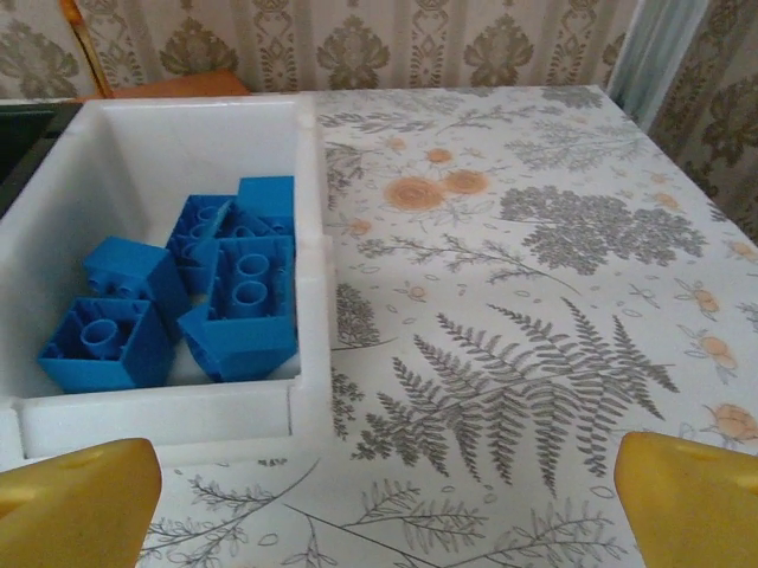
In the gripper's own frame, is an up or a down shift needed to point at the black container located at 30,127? In the end effector's frame, pointing straight at the black container located at 30,127 requires the gripper to move up.
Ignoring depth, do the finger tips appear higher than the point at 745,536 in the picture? Yes.
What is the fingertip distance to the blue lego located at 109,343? The distance separating the blue lego located at 109,343 from the fingertips is 13.8 cm.
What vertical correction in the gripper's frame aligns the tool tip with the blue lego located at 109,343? The TCP, moving up or down in the tool frame to center on the blue lego located at 109,343, needs to go 2.5 cm down.
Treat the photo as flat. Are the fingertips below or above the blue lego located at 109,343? In the photo, the fingertips are below the blue lego located at 109,343.
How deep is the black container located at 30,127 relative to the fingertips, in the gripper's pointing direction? Along the tool axis, the black container located at 30,127 sits beyond the tool tip by 17.9 cm.
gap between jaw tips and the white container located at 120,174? Distance from the claw tips to the white container located at 120,174 is estimated at 23.3 cm.
